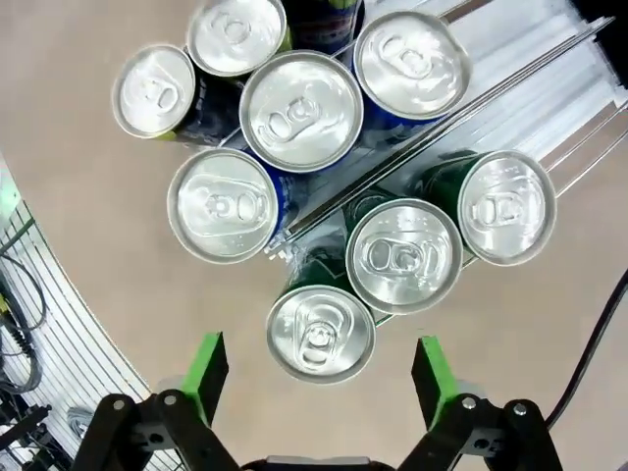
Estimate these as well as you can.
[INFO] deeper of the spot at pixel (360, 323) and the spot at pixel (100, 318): the spot at pixel (100, 318)
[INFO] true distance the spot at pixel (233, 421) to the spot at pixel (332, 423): 10.7 centimetres
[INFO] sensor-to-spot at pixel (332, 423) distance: 32.9 centimetres
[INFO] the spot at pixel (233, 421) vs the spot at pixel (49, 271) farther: the spot at pixel (49, 271)
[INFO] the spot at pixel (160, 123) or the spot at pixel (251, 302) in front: the spot at pixel (160, 123)
